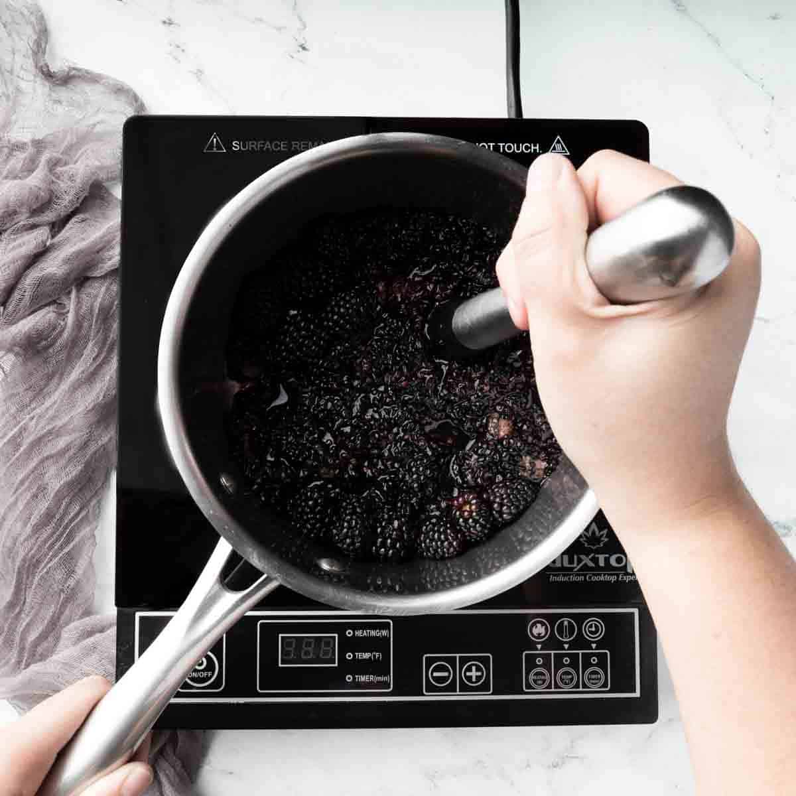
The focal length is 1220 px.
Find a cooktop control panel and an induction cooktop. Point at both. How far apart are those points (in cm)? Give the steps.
Cooktop control panel: pixel (414, 655), depth ≈ 67.8 cm
Induction cooktop: pixel (287, 632), depth ≈ 67.5 cm
Gap in the image plane ≈ 7.1 cm
Depth gap = 67.8 − 67.5 = 0.3 cm
Distance = √(gap in the image plane² + depth gap²) = √(7.1² + 0.3²) = 7.1 cm
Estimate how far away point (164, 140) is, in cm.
67.1
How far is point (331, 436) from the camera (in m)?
0.615
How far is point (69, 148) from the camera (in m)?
0.717
